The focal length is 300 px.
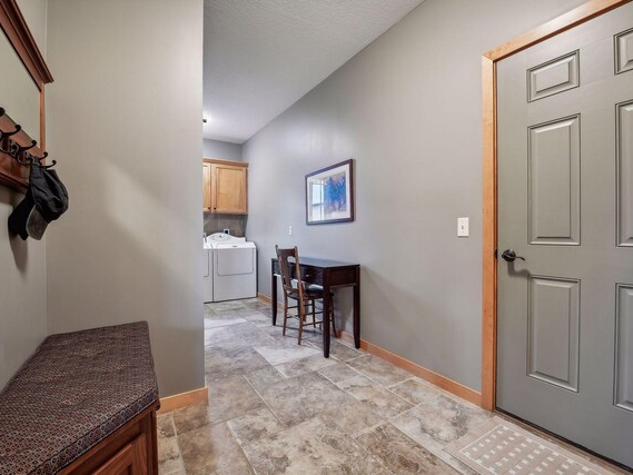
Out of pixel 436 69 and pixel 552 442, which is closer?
pixel 552 442

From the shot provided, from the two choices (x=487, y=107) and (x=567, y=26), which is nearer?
(x=567, y=26)

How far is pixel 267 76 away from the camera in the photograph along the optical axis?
128 inches

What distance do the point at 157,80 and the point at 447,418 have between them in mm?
2620

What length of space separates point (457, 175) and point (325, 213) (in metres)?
1.64

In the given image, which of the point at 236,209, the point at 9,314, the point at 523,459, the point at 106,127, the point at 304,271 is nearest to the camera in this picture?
the point at 9,314

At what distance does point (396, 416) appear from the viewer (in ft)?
5.79

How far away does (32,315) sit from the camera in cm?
139

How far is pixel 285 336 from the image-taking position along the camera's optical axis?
3.23 metres

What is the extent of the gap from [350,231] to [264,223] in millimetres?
2244

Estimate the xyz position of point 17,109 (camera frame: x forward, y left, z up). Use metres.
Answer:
(1.23, 1.17, 0.50)

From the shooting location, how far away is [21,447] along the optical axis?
0.73 meters

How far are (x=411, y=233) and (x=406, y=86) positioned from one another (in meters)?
1.15

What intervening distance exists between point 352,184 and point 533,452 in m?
2.28

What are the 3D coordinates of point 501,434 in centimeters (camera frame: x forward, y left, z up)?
(157, -98, -104)

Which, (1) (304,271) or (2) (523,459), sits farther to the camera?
(1) (304,271)

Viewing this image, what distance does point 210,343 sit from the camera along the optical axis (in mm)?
3065

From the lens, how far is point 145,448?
3.38 feet

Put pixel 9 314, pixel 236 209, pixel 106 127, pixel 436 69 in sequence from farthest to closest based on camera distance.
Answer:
pixel 236 209 → pixel 436 69 → pixel 106 127 → pixel 9 314

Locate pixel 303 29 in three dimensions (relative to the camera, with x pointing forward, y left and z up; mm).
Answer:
(2514, 106, 1715)

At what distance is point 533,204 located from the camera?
1.62 metres

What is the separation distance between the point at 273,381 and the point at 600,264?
208cm

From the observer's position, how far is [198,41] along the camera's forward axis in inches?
76.4
